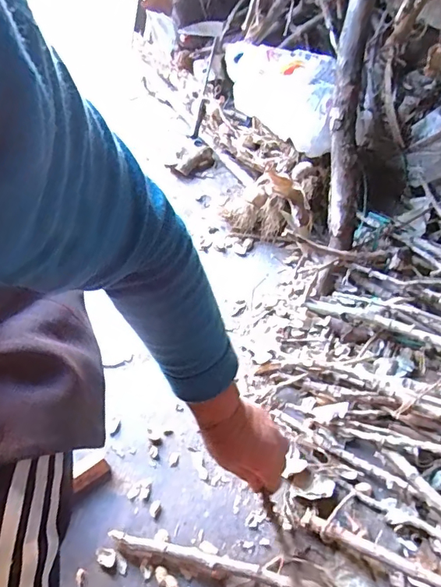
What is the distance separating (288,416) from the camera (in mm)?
694

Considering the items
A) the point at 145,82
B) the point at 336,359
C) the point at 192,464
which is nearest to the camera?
the point at 192,464

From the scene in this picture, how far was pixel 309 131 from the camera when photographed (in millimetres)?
839

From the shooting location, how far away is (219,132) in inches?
39.99

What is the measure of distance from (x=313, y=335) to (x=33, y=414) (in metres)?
0.542

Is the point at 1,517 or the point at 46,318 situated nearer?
the point at 1,517

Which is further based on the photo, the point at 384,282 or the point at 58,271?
the point at 384,282

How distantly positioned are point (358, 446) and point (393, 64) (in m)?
0.773

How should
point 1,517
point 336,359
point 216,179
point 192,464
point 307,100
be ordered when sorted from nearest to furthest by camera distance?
point 1,517
point 192,464
point 336,359
point 307,100
point 216,179

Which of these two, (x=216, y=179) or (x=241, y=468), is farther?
(x=216, y=179)

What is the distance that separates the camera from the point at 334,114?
2.438 ft

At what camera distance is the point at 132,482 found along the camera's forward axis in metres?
0.670

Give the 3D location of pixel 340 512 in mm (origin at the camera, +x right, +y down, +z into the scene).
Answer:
(158, 288, 619)

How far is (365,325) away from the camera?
0.765 metres

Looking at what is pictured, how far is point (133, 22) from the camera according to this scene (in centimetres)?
146.0

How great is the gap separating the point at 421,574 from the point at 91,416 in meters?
0.419

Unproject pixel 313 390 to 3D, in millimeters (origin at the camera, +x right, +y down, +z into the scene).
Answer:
(140, 146, 709)

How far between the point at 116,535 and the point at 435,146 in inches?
34.36

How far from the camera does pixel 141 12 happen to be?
142.4 centimetres

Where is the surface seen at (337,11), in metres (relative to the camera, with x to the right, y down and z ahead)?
(0.240, -0.579, 0.968)

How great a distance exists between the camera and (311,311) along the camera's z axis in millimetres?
790

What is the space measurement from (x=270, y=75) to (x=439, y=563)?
2.778 feet

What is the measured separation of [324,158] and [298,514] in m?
0.586
